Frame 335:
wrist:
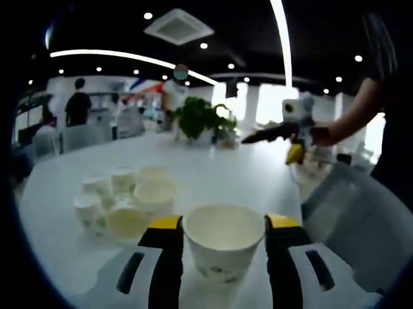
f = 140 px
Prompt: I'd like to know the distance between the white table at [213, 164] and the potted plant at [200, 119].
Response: 32 centimetres

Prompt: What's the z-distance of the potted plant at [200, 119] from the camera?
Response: 77 centimetres

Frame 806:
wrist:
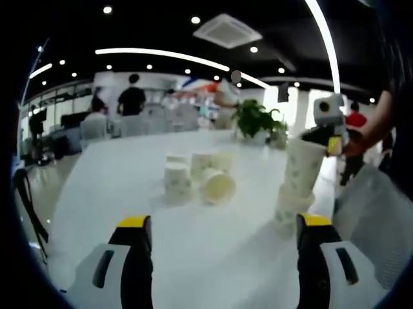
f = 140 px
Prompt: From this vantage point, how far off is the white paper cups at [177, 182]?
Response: 27 centimetres

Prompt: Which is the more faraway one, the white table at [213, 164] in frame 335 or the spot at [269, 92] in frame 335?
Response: The spot at [269, 92] in frame 335

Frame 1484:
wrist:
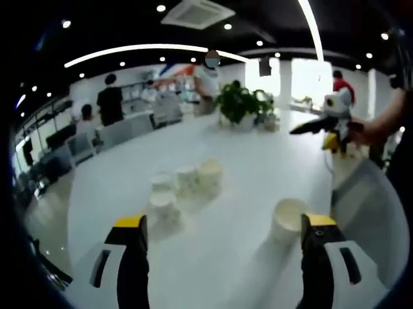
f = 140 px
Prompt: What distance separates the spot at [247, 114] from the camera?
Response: 82 centimetres

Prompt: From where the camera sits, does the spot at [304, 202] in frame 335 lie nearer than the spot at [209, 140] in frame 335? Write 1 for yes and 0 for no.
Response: 1

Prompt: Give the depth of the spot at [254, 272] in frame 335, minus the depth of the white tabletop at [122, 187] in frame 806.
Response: -16 centimetres

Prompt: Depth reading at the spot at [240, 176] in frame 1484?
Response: 45 centimetres

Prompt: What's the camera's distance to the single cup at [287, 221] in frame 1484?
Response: 18 centimetres

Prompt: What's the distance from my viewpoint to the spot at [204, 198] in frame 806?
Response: 32 centimetres

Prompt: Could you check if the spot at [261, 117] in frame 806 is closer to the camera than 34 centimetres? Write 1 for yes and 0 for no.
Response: 0

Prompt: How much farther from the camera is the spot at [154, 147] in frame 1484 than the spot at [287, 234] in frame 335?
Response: 66 centimetres

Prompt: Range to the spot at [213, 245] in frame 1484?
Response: 24 centimetres

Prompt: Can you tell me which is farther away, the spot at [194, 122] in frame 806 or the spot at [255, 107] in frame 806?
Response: The spot at [194, 122] in frame 806

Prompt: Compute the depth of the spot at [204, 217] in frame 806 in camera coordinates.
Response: 26 centimetres

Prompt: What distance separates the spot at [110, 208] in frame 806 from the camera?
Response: 22 centimetres

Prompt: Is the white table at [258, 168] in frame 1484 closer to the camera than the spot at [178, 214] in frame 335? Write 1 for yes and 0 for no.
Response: 0

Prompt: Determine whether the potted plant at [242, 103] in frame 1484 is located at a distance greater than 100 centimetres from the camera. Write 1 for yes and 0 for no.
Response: 0

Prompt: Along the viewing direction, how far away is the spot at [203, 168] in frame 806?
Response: 38 centimetres

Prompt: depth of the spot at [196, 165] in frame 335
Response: 55 centimetres

